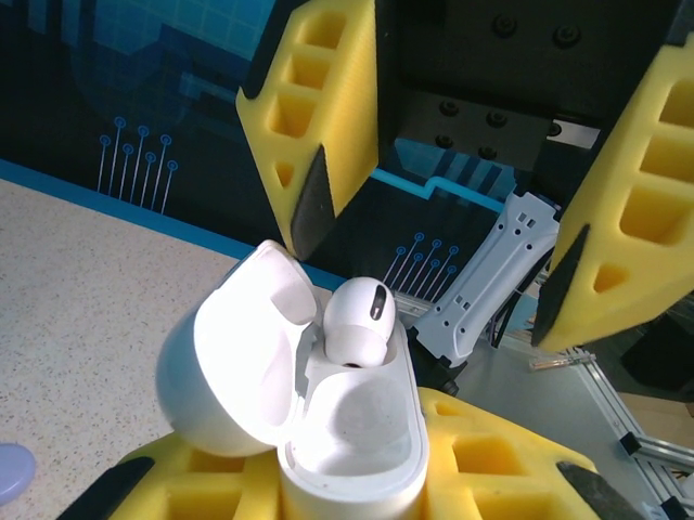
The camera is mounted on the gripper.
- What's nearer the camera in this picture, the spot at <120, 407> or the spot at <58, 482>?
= spot at <58, 482>
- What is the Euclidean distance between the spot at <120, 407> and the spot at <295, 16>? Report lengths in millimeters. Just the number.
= 448
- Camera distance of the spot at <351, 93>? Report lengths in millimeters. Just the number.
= 104
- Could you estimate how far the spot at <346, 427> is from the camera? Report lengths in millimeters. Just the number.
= 70
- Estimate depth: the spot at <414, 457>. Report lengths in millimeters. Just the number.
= 61
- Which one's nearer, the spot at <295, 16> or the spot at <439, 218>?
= spot at <295, 16>
